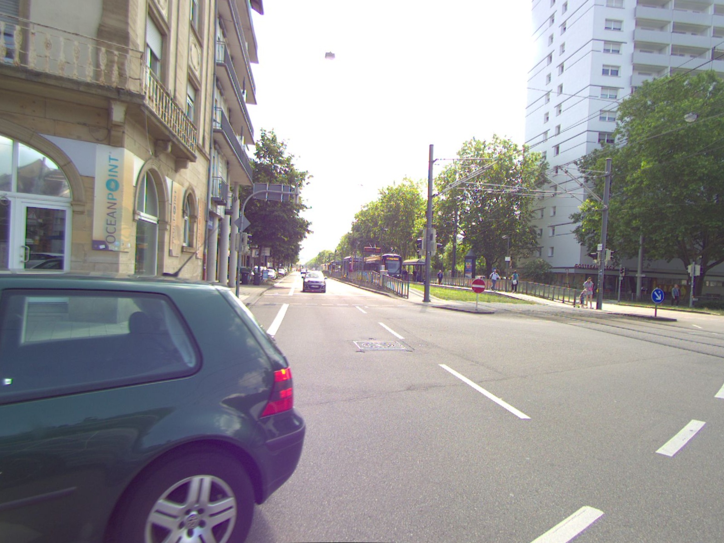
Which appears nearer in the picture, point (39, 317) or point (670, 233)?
point (39, 317)

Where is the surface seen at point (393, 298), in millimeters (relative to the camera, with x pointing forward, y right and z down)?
(22225, 1571, 1319)

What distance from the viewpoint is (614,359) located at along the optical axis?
8.33m

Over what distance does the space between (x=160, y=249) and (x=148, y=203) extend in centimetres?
132

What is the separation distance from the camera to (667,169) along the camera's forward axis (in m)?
39.5

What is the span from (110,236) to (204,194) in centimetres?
887

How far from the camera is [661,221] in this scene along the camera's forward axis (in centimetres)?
4031

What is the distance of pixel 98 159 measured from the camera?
9.43 m

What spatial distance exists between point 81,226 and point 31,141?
183 cm

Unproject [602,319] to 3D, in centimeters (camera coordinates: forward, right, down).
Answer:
(1600, 842, 163)

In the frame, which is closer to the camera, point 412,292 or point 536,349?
point 536,349

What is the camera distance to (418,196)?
78.6 m

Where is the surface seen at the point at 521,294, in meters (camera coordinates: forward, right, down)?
(30.16, 10.64, 1.49)

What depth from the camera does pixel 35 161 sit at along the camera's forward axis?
9028 millimetres

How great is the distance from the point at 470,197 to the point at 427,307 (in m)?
49.0

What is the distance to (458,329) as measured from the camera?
467 inches

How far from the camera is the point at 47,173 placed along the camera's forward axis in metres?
9.09

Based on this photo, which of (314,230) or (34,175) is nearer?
(34,175)

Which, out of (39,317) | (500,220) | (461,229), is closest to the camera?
(39,317)

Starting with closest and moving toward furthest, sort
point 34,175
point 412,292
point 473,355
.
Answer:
1. point 473,355
2. point 34,175
3. point 412,292

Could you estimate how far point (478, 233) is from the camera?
63.0 meters

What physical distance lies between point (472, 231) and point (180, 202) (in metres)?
54.7

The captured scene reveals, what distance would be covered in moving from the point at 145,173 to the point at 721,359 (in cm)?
1389
